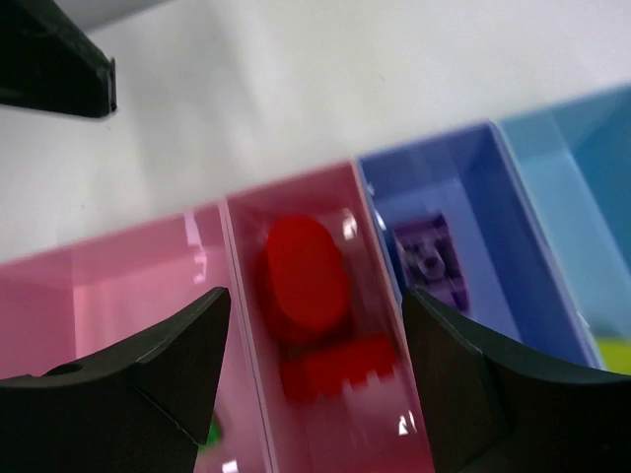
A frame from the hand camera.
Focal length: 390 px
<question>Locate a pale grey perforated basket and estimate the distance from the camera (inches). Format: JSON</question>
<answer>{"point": null, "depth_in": null}</answer>
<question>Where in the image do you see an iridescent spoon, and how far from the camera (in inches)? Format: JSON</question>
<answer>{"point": null, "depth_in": null}</answer>
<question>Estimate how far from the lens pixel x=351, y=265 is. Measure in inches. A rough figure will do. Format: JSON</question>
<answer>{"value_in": 10}</answer>
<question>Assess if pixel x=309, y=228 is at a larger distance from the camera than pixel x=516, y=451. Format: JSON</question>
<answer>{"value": true}</answer>
